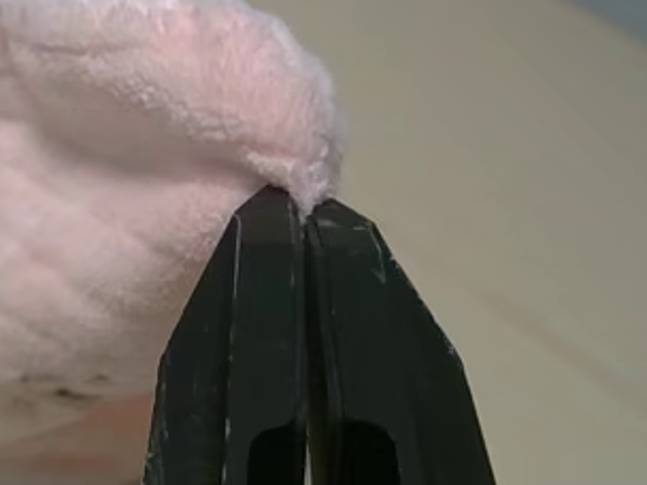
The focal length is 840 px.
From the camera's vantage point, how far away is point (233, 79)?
0.14 meters

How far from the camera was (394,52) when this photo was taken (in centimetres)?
67.8

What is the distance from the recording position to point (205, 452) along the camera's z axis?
0.264 feet

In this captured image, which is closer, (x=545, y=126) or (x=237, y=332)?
(x=237, y=332)

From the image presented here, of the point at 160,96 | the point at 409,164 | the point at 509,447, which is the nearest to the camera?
the point at 160,96

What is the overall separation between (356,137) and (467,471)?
46.6cm

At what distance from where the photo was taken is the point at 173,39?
5.80 inches

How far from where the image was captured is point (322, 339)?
94 millimetres

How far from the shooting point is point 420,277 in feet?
1.49

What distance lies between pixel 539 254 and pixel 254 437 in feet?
1.55

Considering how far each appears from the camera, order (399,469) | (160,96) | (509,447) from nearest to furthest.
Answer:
(399,469)
(160,96)
(509,447)

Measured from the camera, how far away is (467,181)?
56.2 cm

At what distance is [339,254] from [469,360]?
0.33 metres

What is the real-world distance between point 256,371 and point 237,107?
0.212ft

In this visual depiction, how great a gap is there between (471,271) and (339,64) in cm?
20.5

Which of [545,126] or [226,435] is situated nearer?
[226,435]

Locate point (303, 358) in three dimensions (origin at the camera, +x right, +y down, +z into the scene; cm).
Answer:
(-0.2, 1.2, 9.1)

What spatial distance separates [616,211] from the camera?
2.075 ft

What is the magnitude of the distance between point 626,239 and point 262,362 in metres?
0.56

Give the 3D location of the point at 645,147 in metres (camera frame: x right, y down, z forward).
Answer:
(0.275, -0.083, 0.762)

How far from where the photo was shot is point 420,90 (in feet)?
2.10

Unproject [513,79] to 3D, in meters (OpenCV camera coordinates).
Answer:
(0.165, -0.143, 0.752)

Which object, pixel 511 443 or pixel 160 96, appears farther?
pixel 511 443
